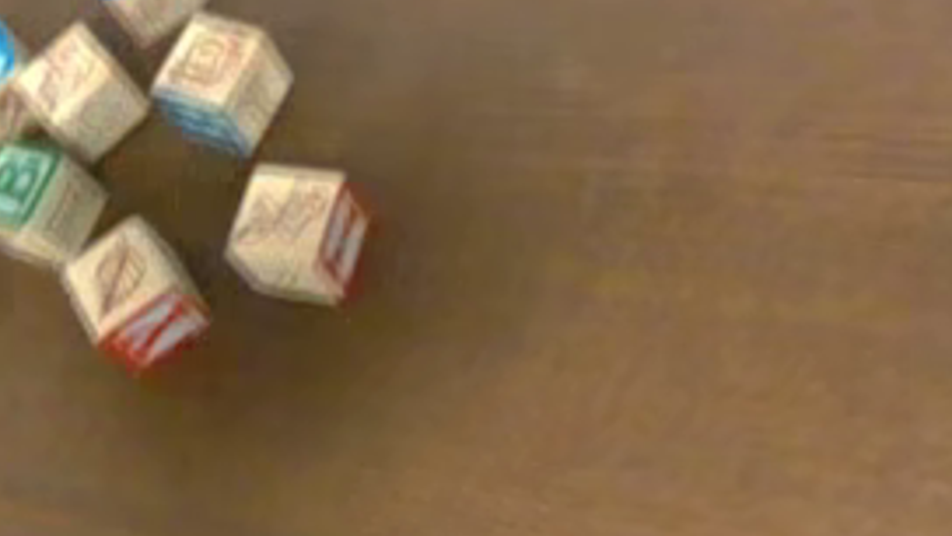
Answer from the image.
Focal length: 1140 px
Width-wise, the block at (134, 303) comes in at 3.5cm.
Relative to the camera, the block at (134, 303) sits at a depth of 35.2cm.
